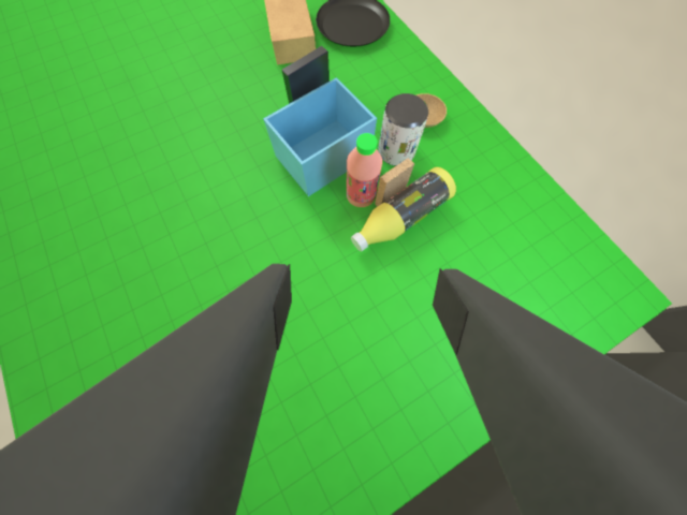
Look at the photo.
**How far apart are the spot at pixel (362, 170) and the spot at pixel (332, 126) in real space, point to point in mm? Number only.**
218

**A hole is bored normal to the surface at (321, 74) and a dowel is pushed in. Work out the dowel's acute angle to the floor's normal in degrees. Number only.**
90

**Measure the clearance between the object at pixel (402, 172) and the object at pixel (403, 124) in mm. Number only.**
46

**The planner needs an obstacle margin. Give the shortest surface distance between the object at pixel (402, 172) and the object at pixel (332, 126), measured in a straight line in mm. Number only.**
89

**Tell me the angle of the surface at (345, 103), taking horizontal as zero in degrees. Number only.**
90

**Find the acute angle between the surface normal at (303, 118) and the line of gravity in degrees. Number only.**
90

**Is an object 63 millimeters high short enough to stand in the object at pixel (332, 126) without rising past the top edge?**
Yes.

